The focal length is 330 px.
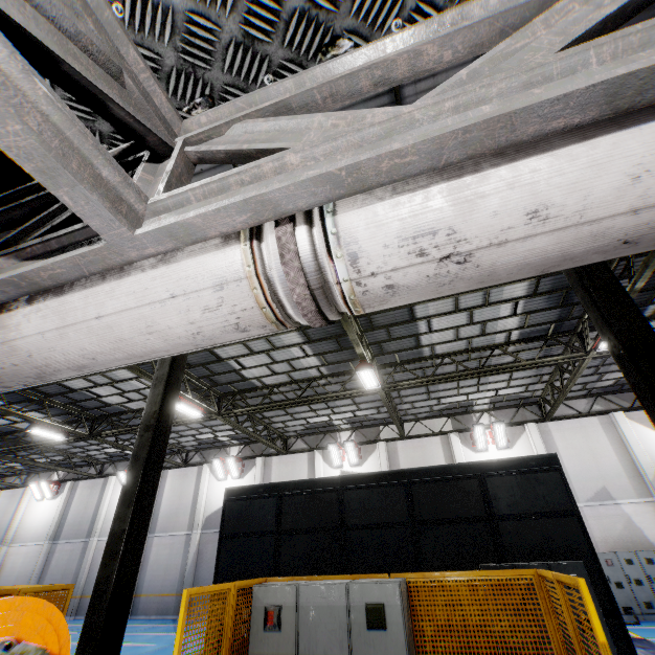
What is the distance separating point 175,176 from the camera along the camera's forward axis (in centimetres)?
133

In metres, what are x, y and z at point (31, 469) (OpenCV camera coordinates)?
(-23.57, 11.33, 26.88)

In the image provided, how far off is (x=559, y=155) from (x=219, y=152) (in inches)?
45.7

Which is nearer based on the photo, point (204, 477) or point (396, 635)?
point (396, 635)

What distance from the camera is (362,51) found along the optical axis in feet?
4.43

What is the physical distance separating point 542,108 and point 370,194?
0.48m

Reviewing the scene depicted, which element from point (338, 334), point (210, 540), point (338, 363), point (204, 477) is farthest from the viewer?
point (204, 477)

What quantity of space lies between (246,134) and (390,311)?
10.1 meters

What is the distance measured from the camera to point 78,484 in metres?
25.4

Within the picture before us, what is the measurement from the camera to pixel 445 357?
44.3 ft

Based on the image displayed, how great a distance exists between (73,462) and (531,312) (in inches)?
1244

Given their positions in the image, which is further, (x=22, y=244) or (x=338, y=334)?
(x=338, y=334)

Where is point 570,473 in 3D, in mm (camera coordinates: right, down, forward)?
(11939, 7166, 16257)

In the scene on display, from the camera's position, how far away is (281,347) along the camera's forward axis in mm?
12755

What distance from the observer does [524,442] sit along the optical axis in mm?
17592

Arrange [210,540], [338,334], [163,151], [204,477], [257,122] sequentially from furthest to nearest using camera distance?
[204,477] → [210,540] → [338,334] → [163,151] → [257,122]

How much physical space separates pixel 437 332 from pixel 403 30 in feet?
37.9

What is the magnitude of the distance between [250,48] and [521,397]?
66.4 feet

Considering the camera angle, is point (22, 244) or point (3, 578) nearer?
point (22, 244)

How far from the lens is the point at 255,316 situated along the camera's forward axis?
1.23m

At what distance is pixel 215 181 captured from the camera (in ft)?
3.76

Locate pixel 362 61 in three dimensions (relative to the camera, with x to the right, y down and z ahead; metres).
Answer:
(0.14, -1.08, 1.36)

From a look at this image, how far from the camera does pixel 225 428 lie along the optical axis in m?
20.4
